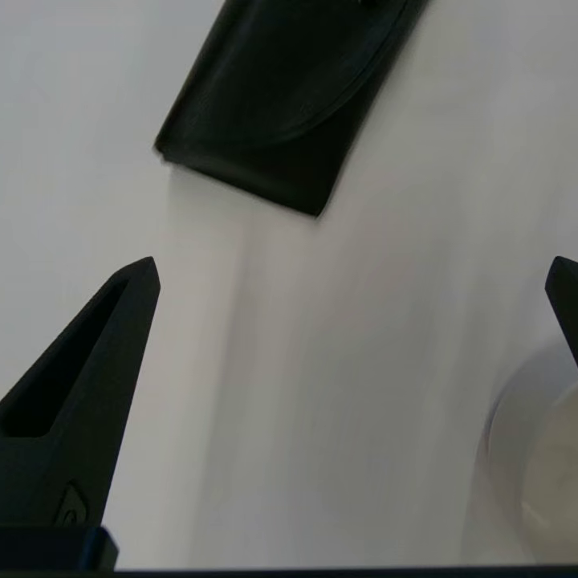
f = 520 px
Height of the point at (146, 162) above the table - 0 mm
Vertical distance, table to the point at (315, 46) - 37 mm
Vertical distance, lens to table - 236 mm
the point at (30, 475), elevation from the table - 172 mm
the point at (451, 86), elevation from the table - 0 mm
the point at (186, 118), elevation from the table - 40 mm
